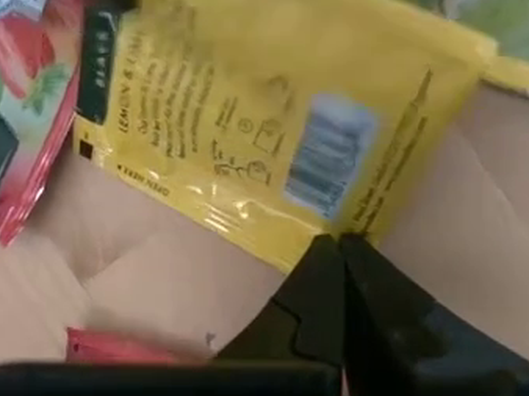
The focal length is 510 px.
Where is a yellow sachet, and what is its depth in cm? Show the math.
Pixel: (277, 85)
Endpoints: (86, 32), (420, 167)
Size in pixels = √((420 − 86)² + (167 − 32)²) = 360 px
Physical size ≈ 7.0 cm
Distance = focal length × physical size ÷ size in pixels = 510 × 7.0 ÷ 360 = 9.9 cm
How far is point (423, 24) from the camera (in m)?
0.084
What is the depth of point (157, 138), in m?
0.102
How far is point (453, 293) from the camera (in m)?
0.095
